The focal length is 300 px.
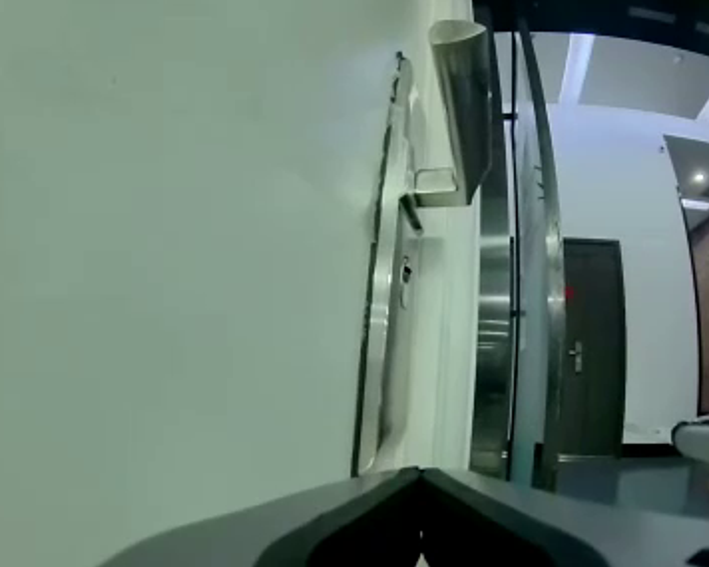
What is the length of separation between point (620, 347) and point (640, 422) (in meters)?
0.844

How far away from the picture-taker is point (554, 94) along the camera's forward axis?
309.9 cm

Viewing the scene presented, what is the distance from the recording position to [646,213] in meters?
2.491

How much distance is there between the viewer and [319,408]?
0.133 metres

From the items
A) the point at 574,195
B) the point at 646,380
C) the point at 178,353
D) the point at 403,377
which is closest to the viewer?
the point at 178,353

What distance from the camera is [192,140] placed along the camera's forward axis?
0.077 meters

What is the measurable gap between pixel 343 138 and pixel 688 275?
4174 mm

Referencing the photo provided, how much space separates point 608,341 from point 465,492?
11.285 ft

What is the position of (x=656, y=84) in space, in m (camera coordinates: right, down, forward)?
(3.945, -2.978, 2.501)

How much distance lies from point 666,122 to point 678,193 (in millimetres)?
1300

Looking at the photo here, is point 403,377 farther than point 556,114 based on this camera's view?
No

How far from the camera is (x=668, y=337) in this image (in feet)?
6.818

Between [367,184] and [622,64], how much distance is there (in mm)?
5254

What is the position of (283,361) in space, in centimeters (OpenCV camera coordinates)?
(-2.8, 2.9, 11.4)

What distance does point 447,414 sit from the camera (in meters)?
0.244

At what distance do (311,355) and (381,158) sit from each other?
0.146m

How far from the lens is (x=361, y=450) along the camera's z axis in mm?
161

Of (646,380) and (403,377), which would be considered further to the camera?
(646,380)

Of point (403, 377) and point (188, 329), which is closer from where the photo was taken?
point (188, 329)

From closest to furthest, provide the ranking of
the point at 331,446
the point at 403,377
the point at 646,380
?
the point at 331,446, the point at 403,377, the point at 646,380

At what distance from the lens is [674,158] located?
2.479 m

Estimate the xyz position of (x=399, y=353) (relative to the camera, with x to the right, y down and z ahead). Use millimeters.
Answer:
(31, 49, 206)

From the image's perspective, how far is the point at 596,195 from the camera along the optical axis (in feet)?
9.105
